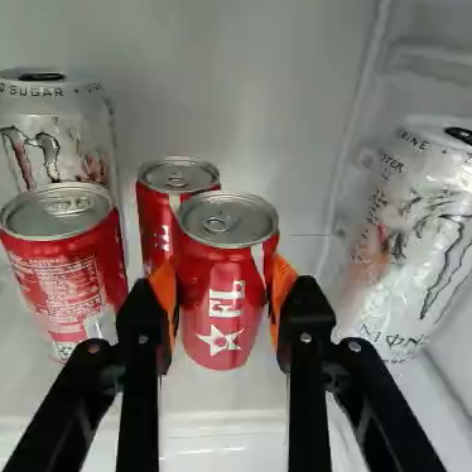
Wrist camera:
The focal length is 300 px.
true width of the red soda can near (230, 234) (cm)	4.3
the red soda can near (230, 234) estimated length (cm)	9.7
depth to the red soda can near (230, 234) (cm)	13.4
